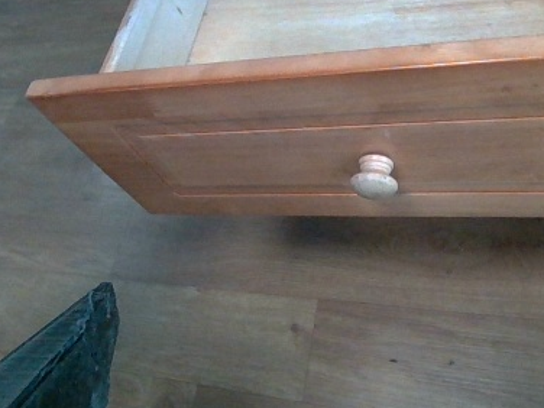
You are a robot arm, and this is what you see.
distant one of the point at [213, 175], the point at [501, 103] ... the point at [213, 175]
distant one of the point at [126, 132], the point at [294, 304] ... the point at [294, 304]
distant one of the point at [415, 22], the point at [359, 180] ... the point at [415, 22]
